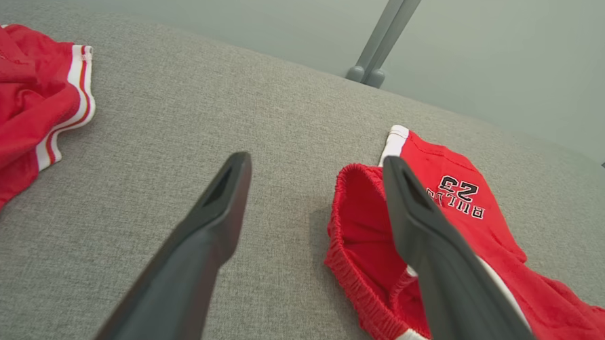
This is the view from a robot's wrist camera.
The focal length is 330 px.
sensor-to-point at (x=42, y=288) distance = 6.8 inches
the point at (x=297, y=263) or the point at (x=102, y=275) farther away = The point at (x=297, y=263)
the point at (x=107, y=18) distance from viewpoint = 13.7 inches
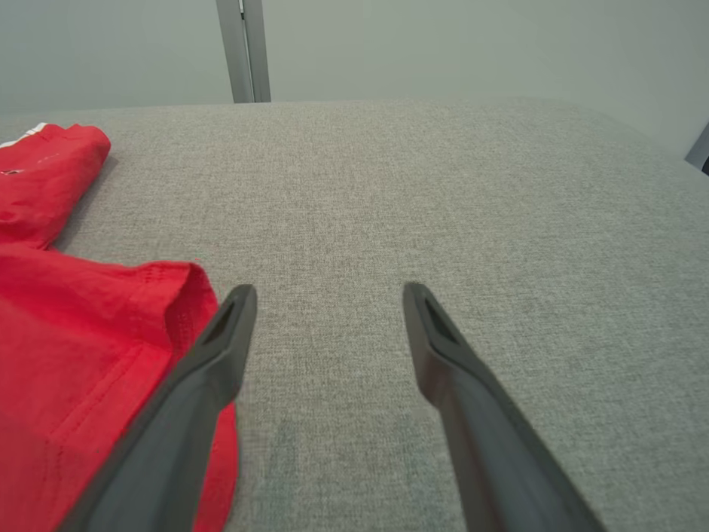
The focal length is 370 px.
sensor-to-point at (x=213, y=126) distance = 12.1 inches
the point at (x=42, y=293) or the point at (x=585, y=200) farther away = The point at (x=585, y=200)
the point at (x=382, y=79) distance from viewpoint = 26.3 inches
